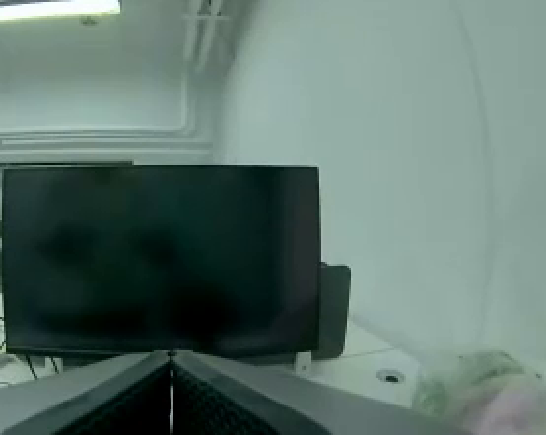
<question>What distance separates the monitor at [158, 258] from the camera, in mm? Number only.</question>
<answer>492</answer>
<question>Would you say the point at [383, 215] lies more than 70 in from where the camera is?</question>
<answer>No.</answer>
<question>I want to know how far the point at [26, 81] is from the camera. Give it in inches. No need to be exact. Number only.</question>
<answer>102</answer>
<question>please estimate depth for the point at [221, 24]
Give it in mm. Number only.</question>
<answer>2753</answer>
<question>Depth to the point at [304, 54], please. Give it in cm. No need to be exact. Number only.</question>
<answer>146</answer>
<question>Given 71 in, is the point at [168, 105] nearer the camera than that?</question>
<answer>No.</answer>
